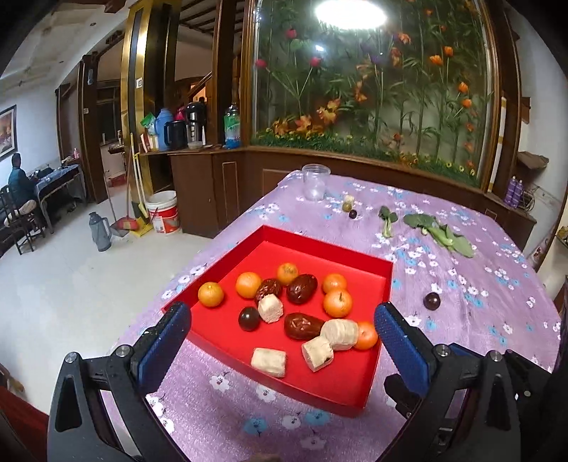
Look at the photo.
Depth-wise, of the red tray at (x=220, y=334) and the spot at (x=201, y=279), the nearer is the red tray at (x=220, y=334).
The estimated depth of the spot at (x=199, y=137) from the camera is 1591mm.
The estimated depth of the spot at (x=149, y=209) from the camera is 1687mm.
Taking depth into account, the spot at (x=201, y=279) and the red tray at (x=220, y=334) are 79mm apart.
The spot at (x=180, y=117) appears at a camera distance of 1562mm.
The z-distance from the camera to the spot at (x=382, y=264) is 319mm.
